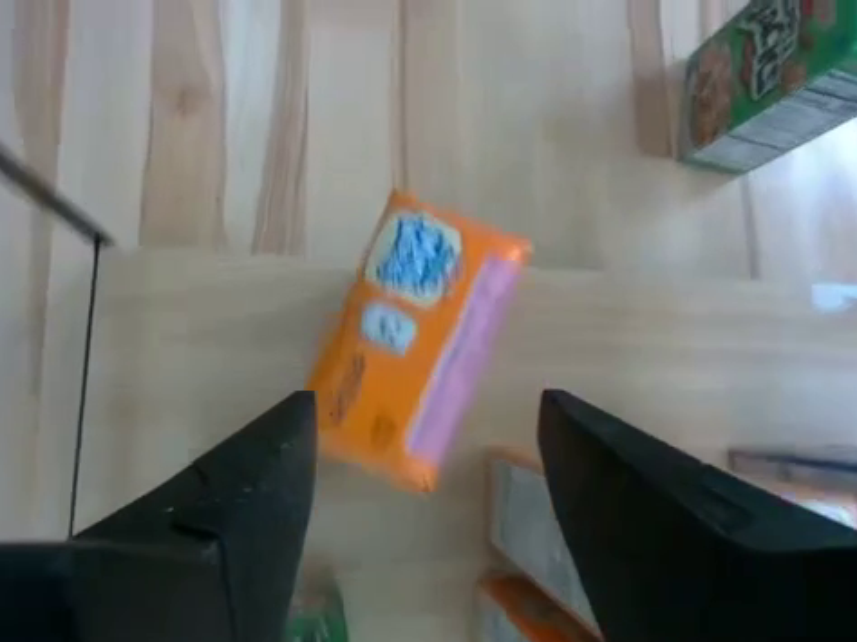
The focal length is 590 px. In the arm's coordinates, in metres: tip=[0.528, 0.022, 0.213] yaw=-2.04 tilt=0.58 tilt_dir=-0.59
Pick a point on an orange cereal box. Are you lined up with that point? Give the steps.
Orange cereal box: pixel (396, 373)
Spot straight below the gripper: (418, 429)
Gap right in the image: about -0.005 m
Gap up in the image: about 0.014 m
Image right, in the arm's axes = (cos(yaw), sin(yaw)) = (cos(-2.04), sin(-2.04)) = (-0.452, -0.892)
Image up, in the arm's axes = (-sin(yaw), cos(yaw)) = (0.892, -0.452)
Move = gap right * image right + gap up * image up = -0.005 * (-0.452, -0.892) + 0.014 * (0.892, -0.452) = (0.015, -0.002) m
New position = tip + move = (0.528, 0.022) + (0.015, -0.002) = (0.543, 0.020) m
Distance to move = sqrt(0.015^2 + (-0.002)^2) = 0.015 m
Lined up (within 0.02 m)? 0.015 < 0.02, so yes
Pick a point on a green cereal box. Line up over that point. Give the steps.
Green cereal box: pixel (807, 60)
Spot straight below the gripper: (418, 429)
Gap right in the image: about 0.187 m
Gap up in the image: about 0.168 m
Image right, in the arm's axes = (cos(yaw), sin(yaw)) = (cos(-2.04), sin(-2.04)) = (-0.452, -0.892)
Image up, in the arm's axes = (-sin(yaw), cos(yaw)) = (0.892, -0.452)
Move = gap right * image right + gap up * image up = 0.187 * (-0.452, -0.892) + 0.168 * (0.892, -0.452) = (0.065, -0.243) m
New position = tip + move = (0.528, 0.022) + (0.065, -0.243) = (0.593, -0.221) m
Distance to move = sqrt(0.065^2 + (-0.243)^2) = 0.252 m
Lined up before the move (within 0.02 m)? 0.252 >= 0.02, so no
